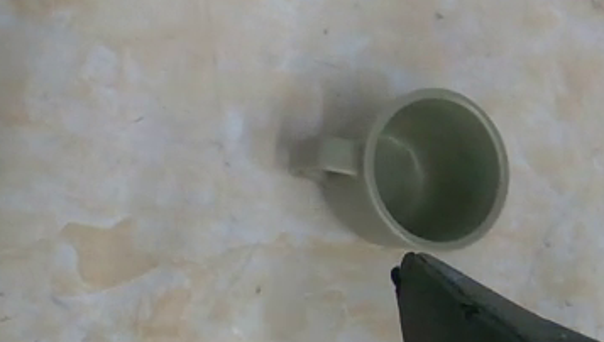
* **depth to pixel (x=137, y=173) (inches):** 12.0
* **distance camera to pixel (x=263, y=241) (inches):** 12.9
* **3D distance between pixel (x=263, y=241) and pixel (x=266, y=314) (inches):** 1.3
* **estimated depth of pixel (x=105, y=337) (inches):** 11.5
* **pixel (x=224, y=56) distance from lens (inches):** 12.9
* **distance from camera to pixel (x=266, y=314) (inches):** 12.8
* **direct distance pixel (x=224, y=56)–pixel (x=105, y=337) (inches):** 5.2
